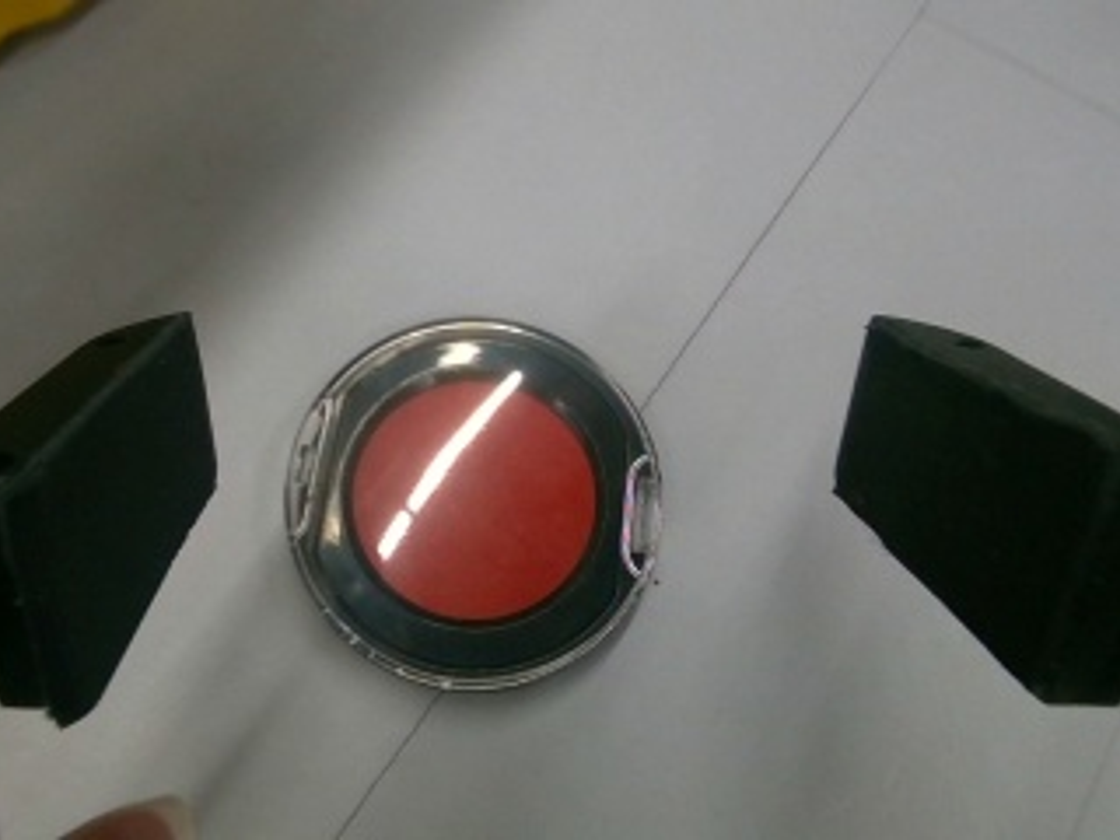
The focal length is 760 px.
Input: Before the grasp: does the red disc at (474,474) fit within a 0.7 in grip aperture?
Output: No
